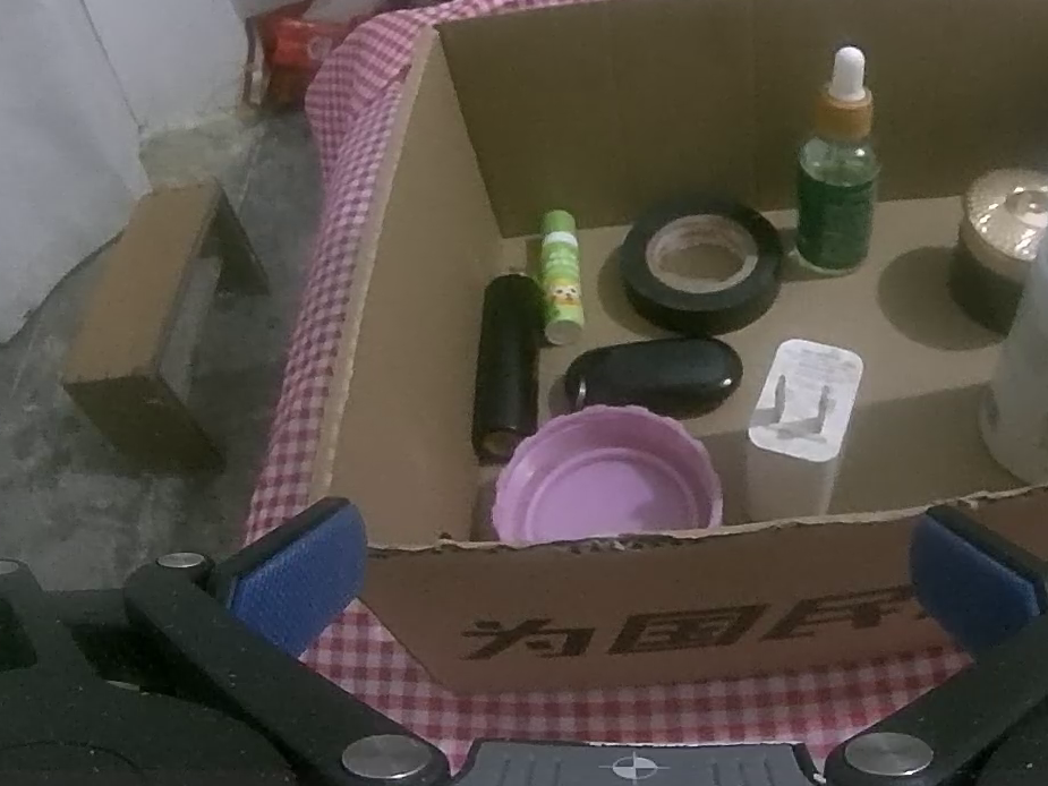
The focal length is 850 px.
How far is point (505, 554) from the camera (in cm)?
16.2
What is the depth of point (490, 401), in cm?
29.8
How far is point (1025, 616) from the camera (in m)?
0.087
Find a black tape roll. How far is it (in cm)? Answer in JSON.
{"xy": [699, 263], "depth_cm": 34.8}
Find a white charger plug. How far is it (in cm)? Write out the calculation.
Pixel: (801, 425)
Endpoints: (748, 422), (845, 444)
Span in the image = sqrt((845 - 748)**2 + (444 - 422)**2) = 99 px
Actual span ~ 2.9 cm
Depth = focal length * actual span / span in the image = 850 * 2.9 / 99 = 24.9 cm
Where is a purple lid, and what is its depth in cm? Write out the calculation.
Pixel: (602, 484)
Endpoints: (495, 481), (712, 465)
Span in the image = sqrt((712 - 495)**2 + (481 - 465)**2) = 218 px
Actual span ~ 7.0 cm
Depth = focal length * actual span / span in the image = 850 * 7.0 / 218 = 27.3 cm
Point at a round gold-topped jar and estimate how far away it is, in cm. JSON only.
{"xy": [997, 244], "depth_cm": 29.3}
